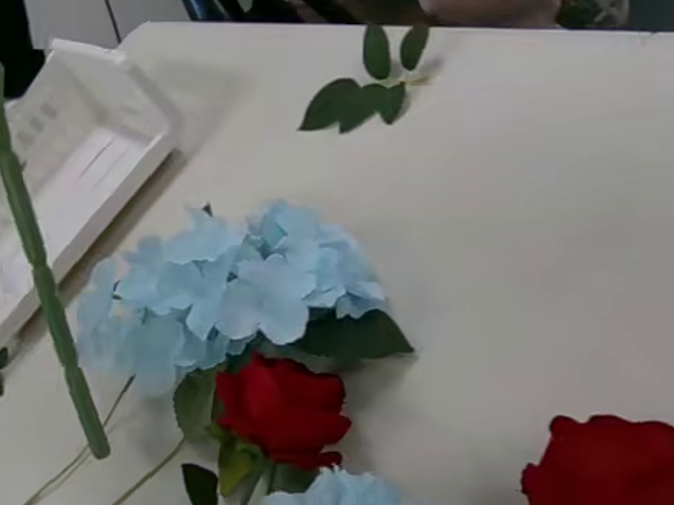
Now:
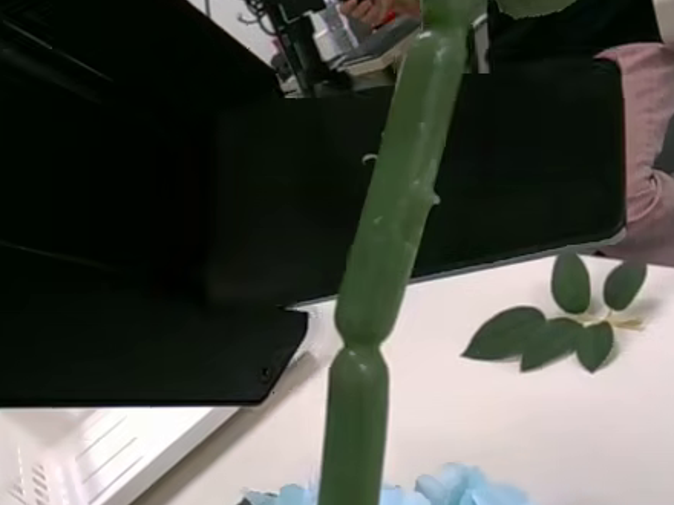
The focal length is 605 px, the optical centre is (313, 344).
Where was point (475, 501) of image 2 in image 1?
[278, 221]
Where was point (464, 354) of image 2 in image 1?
[300, 127]
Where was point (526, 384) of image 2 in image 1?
[342, 143]
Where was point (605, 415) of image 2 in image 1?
[394, 156]
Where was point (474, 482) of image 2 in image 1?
[279, 210]
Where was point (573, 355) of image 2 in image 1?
[377, 114]
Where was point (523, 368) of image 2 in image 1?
[341, 131]
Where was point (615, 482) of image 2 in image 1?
[394, 203]
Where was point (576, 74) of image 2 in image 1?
moved
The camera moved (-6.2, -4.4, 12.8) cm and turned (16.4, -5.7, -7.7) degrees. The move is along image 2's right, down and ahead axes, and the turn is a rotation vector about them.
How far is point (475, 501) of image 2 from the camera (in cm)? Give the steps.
In image 1: (278, 221)
Lens distortion: small
Corrected for the turn = (278, 221) rotated by (-16.4, 5.7, 7.7) degrees = (343, 396)
Parallax in x = 343 - 475 = -132 px
Pixels from centre = 343 - 313 = 30 px
Depth = (focal length * move right - pixels from centre * move ahead) / parallax = (605 * (-6.2) - 30 * 12.8) / (-132) = (-3751 - 384) / (-132) = -4135 / (-132) = 31.3 cm
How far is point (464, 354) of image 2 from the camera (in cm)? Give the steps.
In image 1: (300, 127)
Lens distortion: small
Corrected for the turn = (300, 127) rotated by (-16.4, 5.7, 7.7) degrees = (376, 312)
Parallax in x = 376 - 464 = -88 px
Pixels from centre = 376 - 313 = 63 px
Depth = (focal length * move right - pixels from centre * move ahead) / parallax = (605 * (-6.2) - 63 * 12.8) / (-88) = (-3751 - 806.4) / (-88) = -4557.4 / (-88) = 51.8 cm
